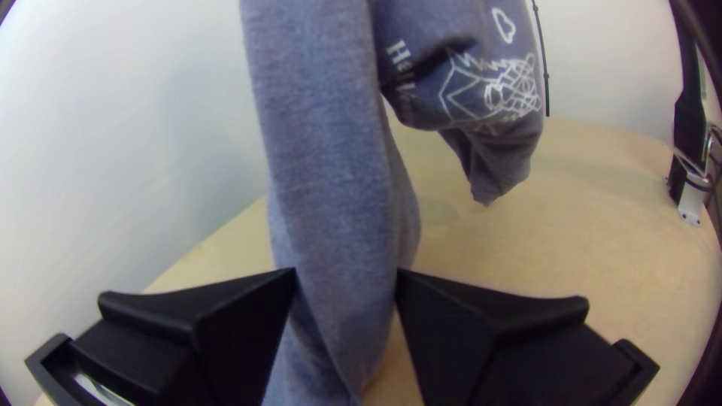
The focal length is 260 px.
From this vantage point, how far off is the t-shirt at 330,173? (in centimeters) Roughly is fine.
approximately 8 centimeters
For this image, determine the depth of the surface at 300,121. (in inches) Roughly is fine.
approximately 3 inches
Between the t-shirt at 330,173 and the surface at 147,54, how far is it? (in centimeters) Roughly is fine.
approximately 52 centimeters
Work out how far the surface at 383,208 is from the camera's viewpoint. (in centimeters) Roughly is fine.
approximately 9 centimeters
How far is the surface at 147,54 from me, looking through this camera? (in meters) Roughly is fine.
approximately 0.32 meters
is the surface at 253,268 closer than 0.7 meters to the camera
yep
